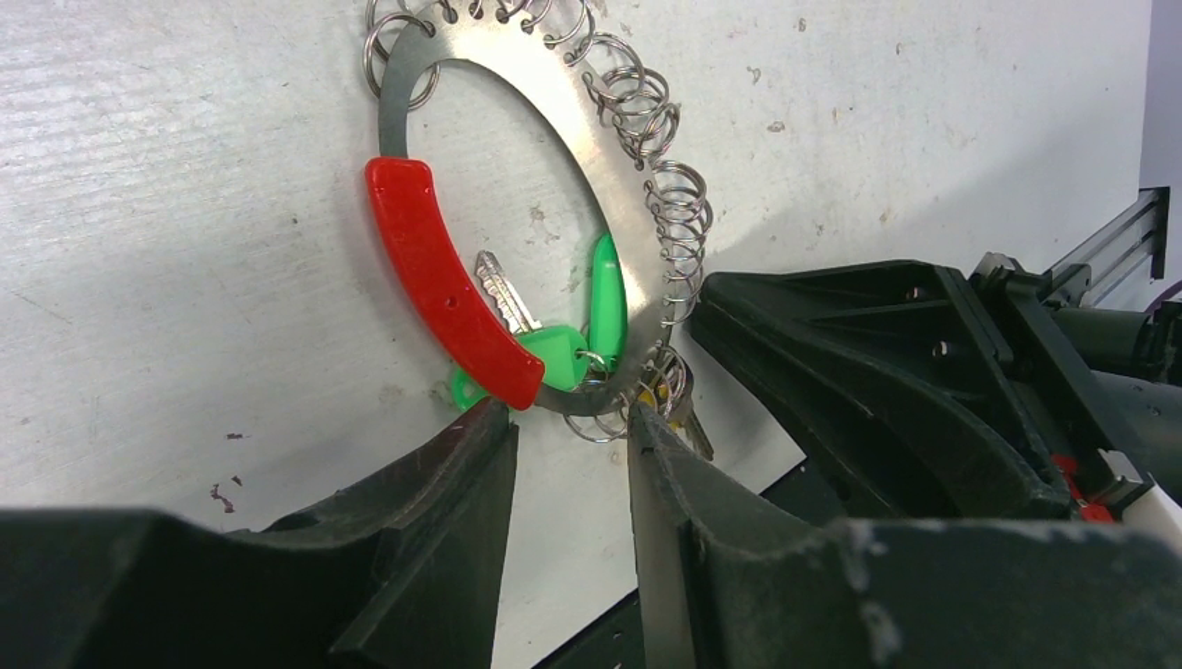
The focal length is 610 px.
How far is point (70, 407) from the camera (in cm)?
13.0
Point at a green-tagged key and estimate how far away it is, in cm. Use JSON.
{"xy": [555, 342], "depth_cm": 19.2}
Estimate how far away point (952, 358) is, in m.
0.185
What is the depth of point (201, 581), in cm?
3.8
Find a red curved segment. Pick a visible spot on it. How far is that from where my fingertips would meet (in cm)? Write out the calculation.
Where the fingertips would meet: pixel (566, 410), depth ≈ 14.9 cm
Red curved segment: pixel (498, 363), depth ≈ 17.6 cm
Ahead = object depth − fingertip depth = 17.6 − 14.9 = 2.7 cm
Right of the fingertips ≈ -2.1 cm
Down from the fingertips ≈ -1.1 cm
Straight-line distance = √(ahead² + right² + down²) = √(2.7² + (-2.1)² + (-1.1)²) = 3.6 cm
